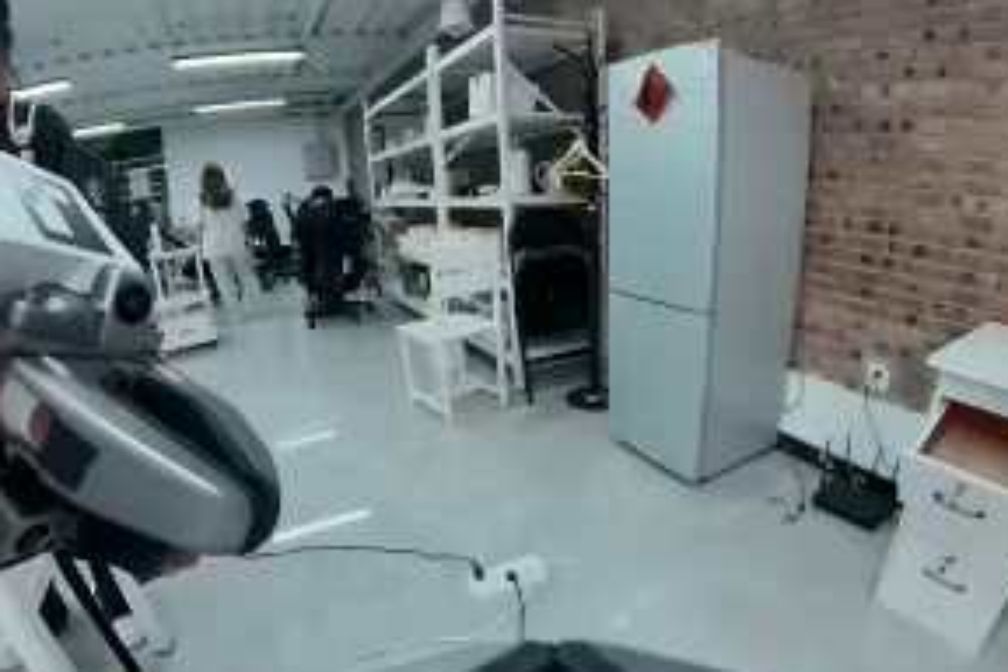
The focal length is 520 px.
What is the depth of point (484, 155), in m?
3.59
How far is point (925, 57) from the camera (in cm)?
134.7
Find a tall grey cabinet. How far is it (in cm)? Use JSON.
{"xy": [698, 260], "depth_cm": 168.6}
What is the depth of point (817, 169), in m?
1.82
